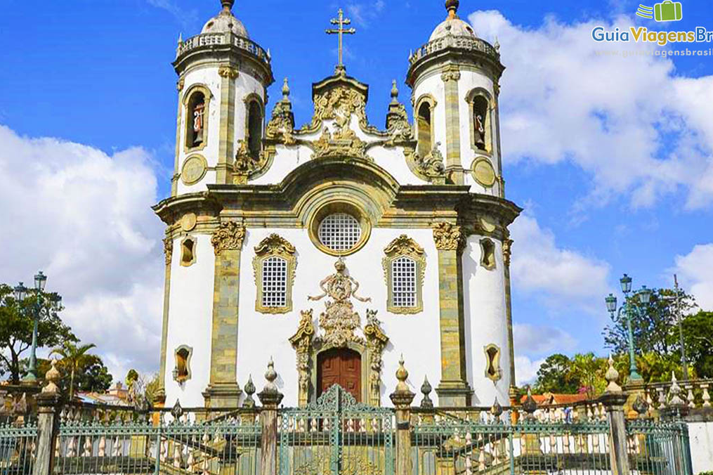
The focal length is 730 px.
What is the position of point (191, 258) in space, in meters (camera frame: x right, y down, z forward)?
(-5.59, 0.70, 24.76)

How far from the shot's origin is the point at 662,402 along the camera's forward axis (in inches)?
802

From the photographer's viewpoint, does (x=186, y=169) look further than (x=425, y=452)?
Yes

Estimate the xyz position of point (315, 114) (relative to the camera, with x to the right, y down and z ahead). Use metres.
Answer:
(-1.45, -4.31, 25.57)

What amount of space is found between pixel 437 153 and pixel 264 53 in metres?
8.20

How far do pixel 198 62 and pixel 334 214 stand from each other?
7.98 metres

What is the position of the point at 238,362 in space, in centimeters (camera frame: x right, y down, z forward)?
(-368, 391, 2277)

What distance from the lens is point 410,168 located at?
2480 centimetres

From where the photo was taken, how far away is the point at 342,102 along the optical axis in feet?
84.0

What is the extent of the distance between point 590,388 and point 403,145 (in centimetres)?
1772

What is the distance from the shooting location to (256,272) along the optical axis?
77.8 feet

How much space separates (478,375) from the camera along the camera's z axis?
2366 cm

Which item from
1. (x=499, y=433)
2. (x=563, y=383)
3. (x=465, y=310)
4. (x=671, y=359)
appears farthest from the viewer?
(x=563, y=383)

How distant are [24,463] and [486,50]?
2133 centimetres

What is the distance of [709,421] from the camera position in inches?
762

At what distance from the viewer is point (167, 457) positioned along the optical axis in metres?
13.7

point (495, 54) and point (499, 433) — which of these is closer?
point (499, 433)

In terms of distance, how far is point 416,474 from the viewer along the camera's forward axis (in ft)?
44.1

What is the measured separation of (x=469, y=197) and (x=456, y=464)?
11.5 metres

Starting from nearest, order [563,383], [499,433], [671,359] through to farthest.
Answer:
[499,433], [671,359], [563,383]

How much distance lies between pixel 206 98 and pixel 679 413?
18.7 m

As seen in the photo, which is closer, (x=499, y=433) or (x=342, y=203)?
(x=499, y=433)

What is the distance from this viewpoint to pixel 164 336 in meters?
24.5
